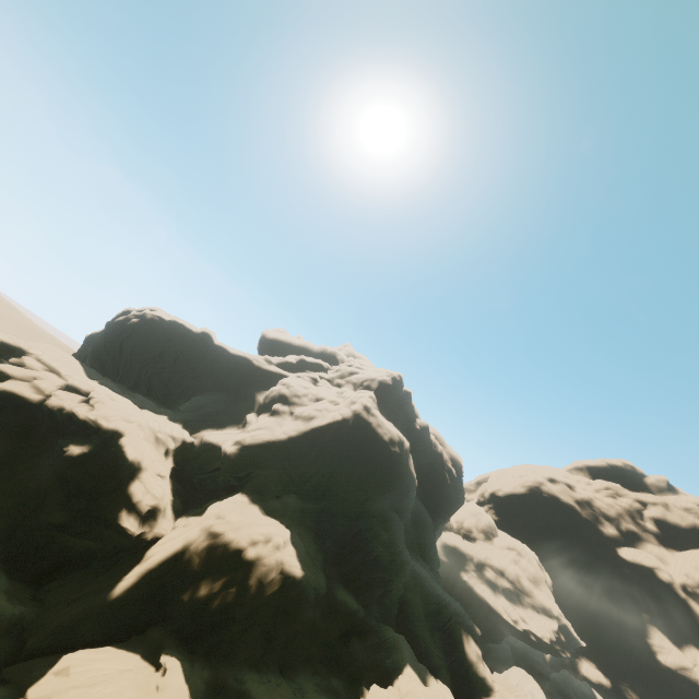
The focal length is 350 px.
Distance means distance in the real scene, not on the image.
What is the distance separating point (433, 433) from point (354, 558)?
40.6 meters

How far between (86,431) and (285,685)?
74.1ft

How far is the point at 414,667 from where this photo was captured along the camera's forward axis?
2664 cm

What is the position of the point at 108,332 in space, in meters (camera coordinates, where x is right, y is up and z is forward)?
(-33.46, 2.35, 48.56)

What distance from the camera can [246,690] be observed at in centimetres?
2039

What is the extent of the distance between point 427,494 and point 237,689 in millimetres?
42924

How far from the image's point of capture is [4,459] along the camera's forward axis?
26.5m

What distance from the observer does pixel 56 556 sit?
2630cm

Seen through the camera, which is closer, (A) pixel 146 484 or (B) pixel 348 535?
(A) pixel 146 484

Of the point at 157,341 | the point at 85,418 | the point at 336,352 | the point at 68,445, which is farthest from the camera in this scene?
the point at 336,352

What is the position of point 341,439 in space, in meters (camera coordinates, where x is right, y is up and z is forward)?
(-0.96, -10.52, 40.81)

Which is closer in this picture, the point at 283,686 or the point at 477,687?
the point at 283,686

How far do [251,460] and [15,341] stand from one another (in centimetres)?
2429

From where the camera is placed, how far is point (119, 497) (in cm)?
2434

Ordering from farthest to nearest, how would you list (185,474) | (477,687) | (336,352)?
1. (336,352)
2. (477,687)
3. (185,474)

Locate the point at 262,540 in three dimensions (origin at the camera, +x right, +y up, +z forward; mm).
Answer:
(-6584, -14451, 26500)

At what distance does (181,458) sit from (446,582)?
71992mm

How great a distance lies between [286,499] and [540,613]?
6658 cm

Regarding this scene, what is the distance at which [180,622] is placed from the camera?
21719 millimetres

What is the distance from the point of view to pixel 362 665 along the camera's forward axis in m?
26.7

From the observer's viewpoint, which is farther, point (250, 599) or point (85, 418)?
point (85, 418)

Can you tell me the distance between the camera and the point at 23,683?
54.9 ft

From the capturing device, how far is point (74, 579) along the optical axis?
25547mm
